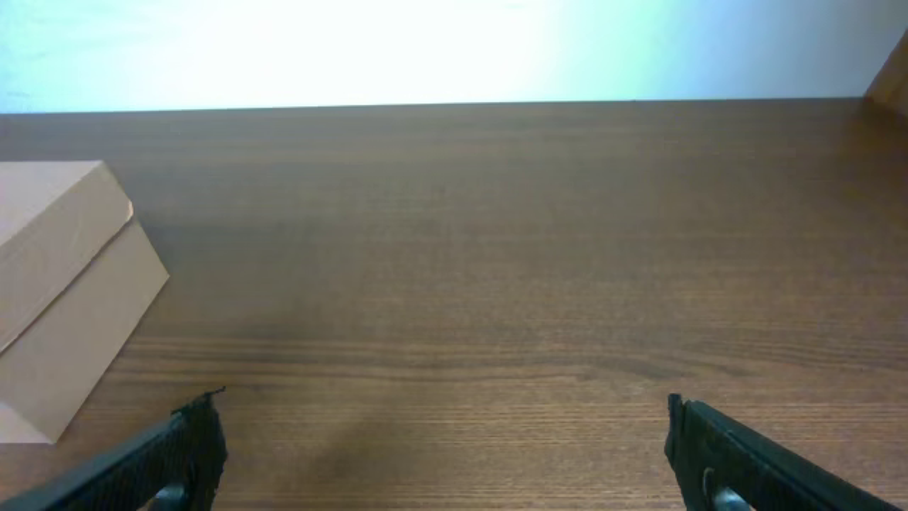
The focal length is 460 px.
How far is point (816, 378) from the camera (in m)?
0.276
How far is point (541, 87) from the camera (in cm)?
59.1
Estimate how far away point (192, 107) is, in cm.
59.9
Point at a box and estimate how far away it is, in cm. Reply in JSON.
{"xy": [82, 276], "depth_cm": 26.4}
